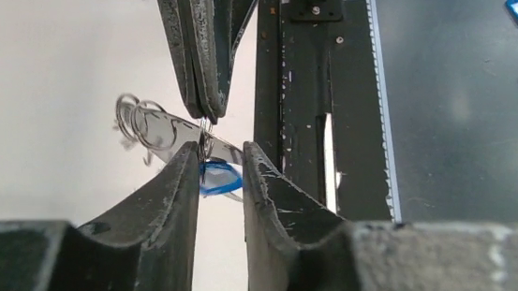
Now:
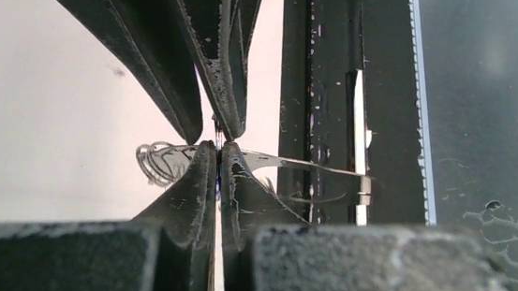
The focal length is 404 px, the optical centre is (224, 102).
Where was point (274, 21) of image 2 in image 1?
[248, 68]
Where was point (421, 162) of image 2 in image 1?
[389, 202]
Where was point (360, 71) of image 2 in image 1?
[329, 115]
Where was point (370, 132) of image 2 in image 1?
[340, 173]
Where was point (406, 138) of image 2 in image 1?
[374, 179]
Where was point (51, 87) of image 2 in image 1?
[28, 130]
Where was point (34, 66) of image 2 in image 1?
[12, 109]
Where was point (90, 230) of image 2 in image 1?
on the gripper
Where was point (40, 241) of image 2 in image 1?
on the gripper
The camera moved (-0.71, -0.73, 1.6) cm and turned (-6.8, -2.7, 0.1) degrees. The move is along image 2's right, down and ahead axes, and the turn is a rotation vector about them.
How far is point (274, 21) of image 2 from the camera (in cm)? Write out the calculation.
Same point in image 1: (248, 68)
Lens distortion: small
Without the rotation = (248, 68) rotated by (6.8, 2.7, -0.1) degrees = (268, 19)
Disparity in x = 268 − 274 = -6 px, too small to triangulate
Depth by eye ≈ 51.0 cm
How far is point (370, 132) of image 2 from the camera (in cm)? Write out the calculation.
Same point in image 1: (340, 173)
Lens distortion: small
Without the rotation = (340, 173) rotated by (6.8, 2.7, -0.1) degrees = (359, 125)
Disparity in x = 359 − 370 = -11 px
Pixels from centre = 359 − 224 = 135 px
Depth = (focal length × move right − pixels from centre × move ahead) ÷ disparity = (404 × (-0.71) − 135 × 1.6) ÷ (-11) = (-286.84 − 216) ÷ (-11) = -502.84 ÷ (-11) = 45.7 cm
